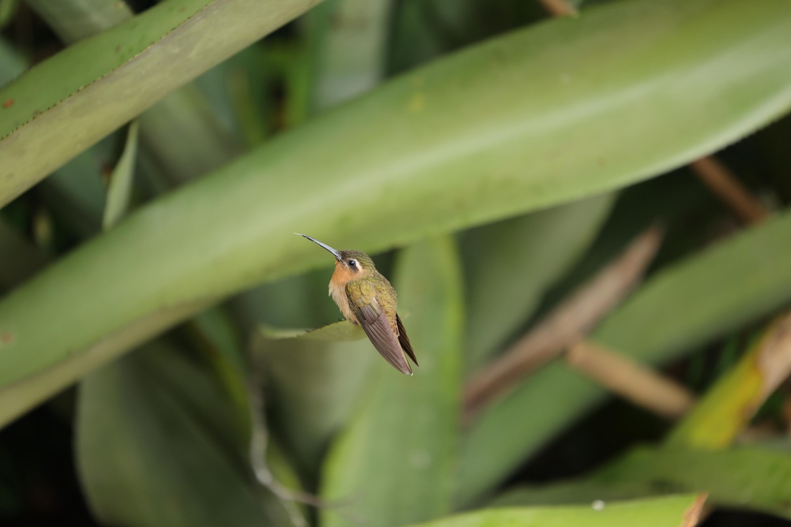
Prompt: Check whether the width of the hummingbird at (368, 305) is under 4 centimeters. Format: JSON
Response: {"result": true}

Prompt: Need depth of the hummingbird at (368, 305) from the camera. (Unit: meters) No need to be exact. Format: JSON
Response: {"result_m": 0.60}

